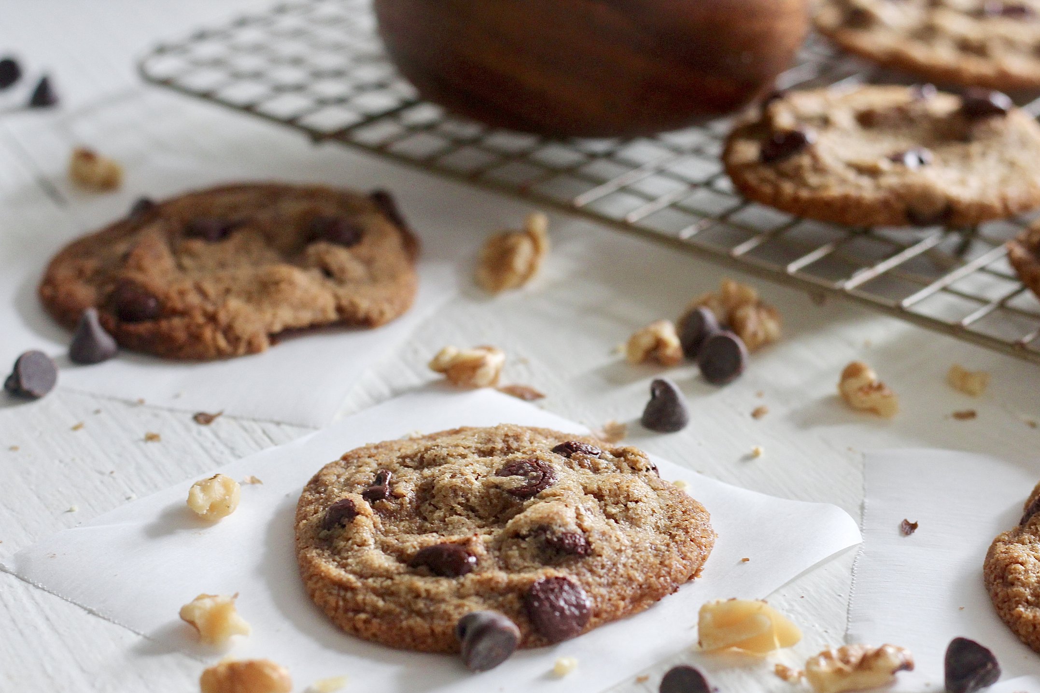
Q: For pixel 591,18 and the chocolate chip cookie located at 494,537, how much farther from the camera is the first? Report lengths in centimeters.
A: About 10.1 centimetres.
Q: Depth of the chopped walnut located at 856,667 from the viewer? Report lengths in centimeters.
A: About 29.0 centimetres.
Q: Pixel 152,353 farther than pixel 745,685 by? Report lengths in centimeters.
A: About 8.9 centimetres.
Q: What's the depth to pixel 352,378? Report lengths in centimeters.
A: About 37.5 centimetres.
